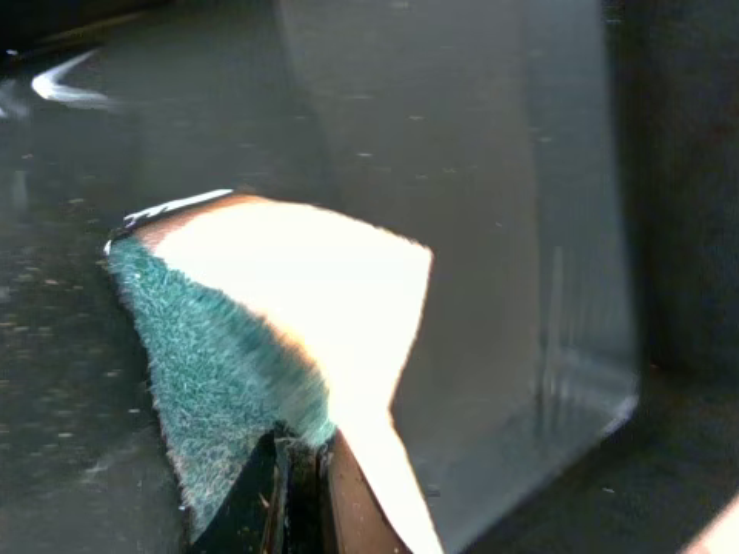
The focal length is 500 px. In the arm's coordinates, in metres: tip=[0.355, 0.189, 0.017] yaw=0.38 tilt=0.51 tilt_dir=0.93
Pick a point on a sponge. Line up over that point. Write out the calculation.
Sponge: at (276, 308)
Where the gripper would land: (254, 400)
Gap right in the image ≈ 0.001 m
Gap up in the image ≈ 0.024 m
Image right, in the arm's axes = (cos(yaw), sin(yaw)) = (cos(0.38), sin(0.38)) = (0.929, 0.371)
Image up, in the arm's axes = (-sin(yaw), cos(yaw)) = (-0.371, 0.929)
Move = gap right * image right + gap up * image up = 0.001 * (0.929, 0.371) + 0.024 * (-0.371, 0.929) = (-0.008, 0.023) m
Goal = tip + move = (0.355, 0.189) + (-0.008, 0.023) = (0.347, 0.212) m
Distance to move = sqrt((-0.008)^2 + 0.023^2) = 0.024 m
Lined up before the move (within 0.02 m)? 0.024 >= 0.02, so no
